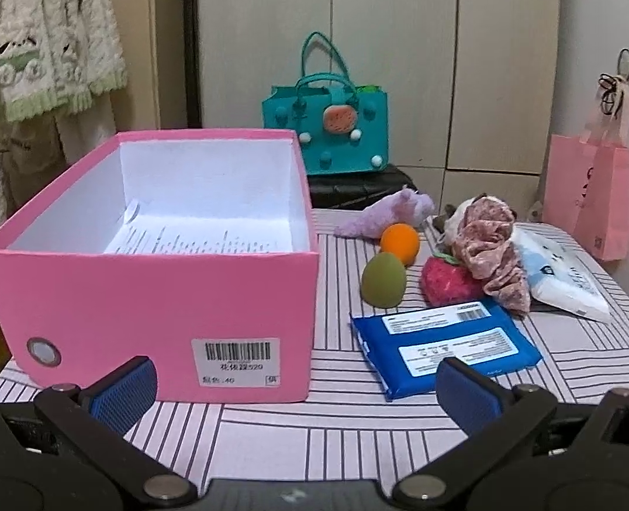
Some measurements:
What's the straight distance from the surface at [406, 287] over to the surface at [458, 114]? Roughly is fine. 954mm
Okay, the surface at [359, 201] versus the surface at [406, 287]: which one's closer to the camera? the surface at [406, 287]
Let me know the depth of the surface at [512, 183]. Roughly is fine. 1288mm
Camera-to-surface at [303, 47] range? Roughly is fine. 1047mm
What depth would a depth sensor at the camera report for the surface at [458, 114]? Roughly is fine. 1179mm
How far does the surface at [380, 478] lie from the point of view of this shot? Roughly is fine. 218mm
